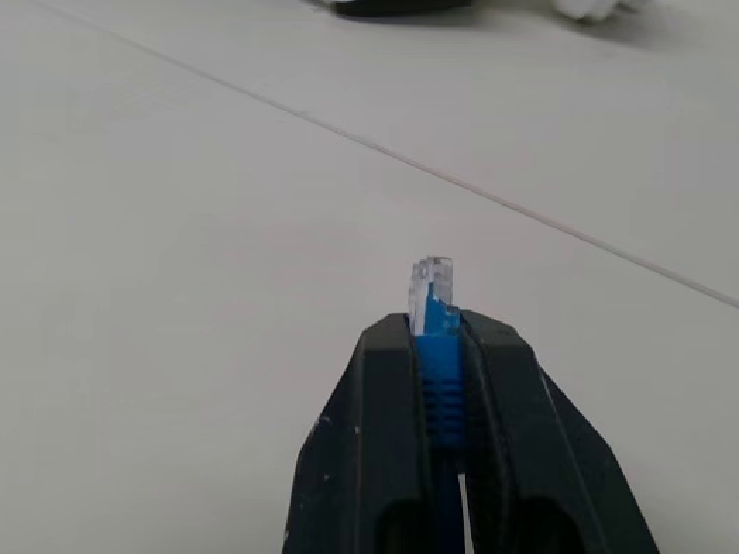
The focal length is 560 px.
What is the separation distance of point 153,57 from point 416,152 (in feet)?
0.39

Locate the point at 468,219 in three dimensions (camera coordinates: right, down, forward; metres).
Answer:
(0.035, -0.020, 0.193)

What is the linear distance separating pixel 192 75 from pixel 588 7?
22.1 cm

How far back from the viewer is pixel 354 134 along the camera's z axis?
8.61 inches

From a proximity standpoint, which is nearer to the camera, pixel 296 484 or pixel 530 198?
pixel 296 484

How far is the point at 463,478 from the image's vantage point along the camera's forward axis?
0.08 metres

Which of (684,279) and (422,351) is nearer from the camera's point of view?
(422,351)

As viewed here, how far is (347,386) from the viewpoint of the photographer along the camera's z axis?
0.07 meters

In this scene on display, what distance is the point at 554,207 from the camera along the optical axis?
20.4cm

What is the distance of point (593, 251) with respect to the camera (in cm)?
18.9

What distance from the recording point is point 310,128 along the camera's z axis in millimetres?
214

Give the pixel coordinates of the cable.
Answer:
[436,312]

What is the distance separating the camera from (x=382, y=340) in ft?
0.26

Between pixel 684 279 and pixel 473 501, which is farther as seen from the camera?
pixel 684 279

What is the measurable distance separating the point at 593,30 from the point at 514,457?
12.03 inches

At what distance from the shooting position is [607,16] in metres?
0.31

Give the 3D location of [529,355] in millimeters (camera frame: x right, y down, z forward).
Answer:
(21, 11, 74)
